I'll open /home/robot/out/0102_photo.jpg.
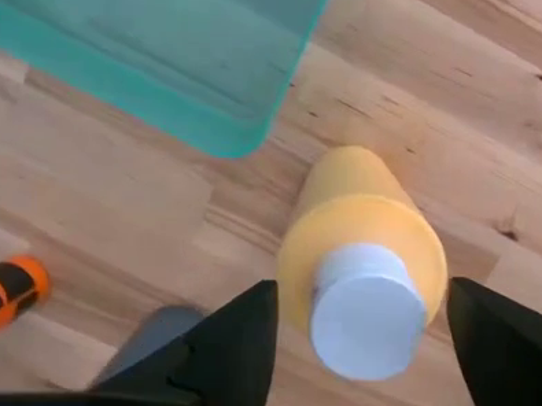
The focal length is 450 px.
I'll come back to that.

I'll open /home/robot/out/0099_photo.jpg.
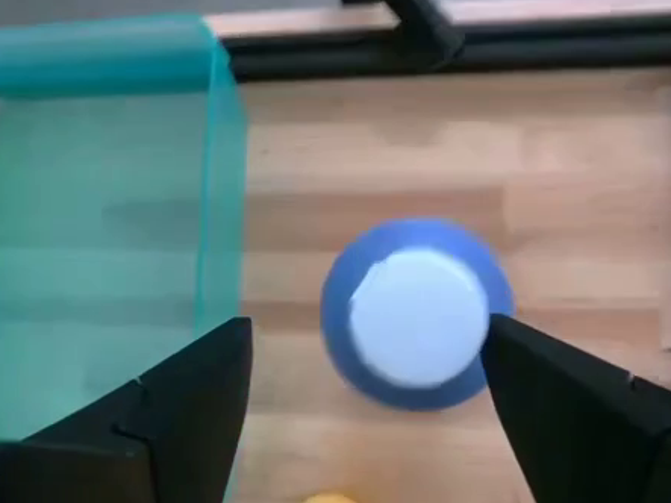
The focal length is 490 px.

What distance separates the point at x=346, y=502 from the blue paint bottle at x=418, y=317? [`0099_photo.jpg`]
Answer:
About 189 mm.
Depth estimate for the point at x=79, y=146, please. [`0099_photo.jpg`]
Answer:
It's about 289 mm away.
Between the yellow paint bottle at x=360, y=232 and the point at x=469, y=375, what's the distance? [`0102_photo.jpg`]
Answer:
I get 41 mm.
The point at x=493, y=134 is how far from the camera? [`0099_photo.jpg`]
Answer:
255 mm or so.
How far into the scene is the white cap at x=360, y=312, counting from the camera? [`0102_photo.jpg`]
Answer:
Estimated at 92 mm.
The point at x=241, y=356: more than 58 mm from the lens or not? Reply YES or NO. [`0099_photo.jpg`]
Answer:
YES.
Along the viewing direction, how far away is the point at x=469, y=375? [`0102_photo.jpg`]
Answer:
Estimated at 87 mm.
